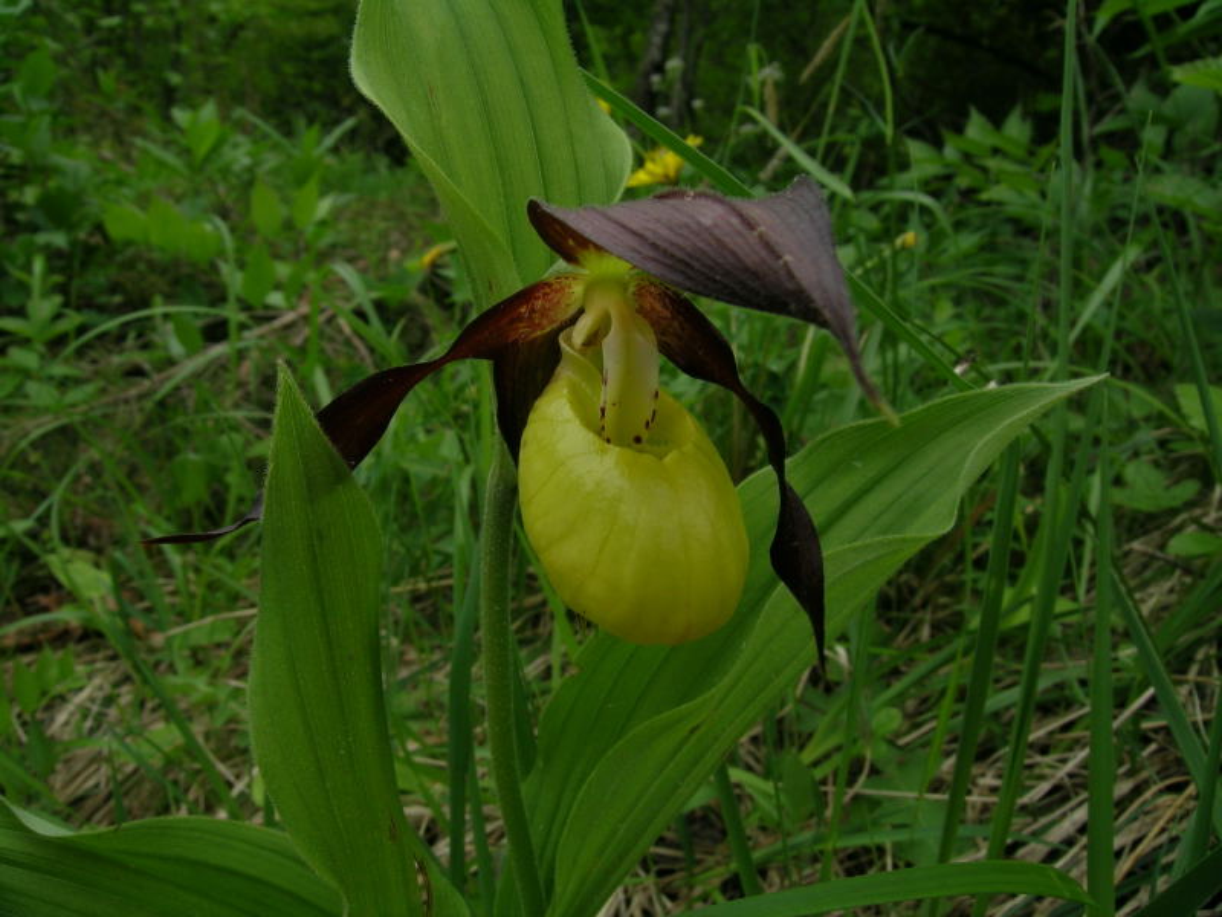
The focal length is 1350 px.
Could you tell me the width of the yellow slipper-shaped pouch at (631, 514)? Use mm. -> 25 millimeters
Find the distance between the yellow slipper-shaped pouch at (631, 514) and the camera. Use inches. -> 6.3 inches
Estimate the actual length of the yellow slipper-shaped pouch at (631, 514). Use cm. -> 3.5 centimeters
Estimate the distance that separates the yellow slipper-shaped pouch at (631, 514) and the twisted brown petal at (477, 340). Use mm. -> 34 millimeters
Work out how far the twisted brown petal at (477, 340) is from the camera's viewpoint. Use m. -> 0.178 meters
